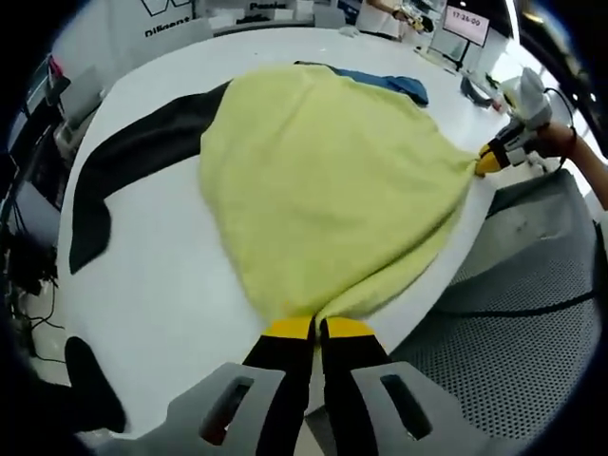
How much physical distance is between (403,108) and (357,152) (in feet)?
0.572

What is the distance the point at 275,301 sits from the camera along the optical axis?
0.396ft

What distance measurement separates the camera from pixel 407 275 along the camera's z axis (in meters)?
0.140

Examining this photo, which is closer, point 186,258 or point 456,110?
point 186,258

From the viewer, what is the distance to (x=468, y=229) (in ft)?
0.594

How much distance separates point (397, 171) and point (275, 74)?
8.80 inches

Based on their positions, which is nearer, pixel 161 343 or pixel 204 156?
pixel 161 343

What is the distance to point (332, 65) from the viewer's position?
34.7 cm

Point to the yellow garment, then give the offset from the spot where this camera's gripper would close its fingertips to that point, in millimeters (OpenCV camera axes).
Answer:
(323, 180), offset (15, -90, 44)

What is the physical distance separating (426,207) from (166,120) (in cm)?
33.1

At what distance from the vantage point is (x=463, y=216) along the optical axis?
188 mm

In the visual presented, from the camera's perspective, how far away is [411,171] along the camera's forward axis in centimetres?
19.1

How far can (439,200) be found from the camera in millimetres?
176

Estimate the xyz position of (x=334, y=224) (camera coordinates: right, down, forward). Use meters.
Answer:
(0.020, -0.002, 0.150)

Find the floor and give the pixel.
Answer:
(52, 369)

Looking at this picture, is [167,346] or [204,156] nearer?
[167,346]

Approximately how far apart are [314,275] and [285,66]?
30.8cm

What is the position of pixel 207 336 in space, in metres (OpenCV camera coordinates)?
(-0.071, 0.077, 0.114)

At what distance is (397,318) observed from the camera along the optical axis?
0.439 feet
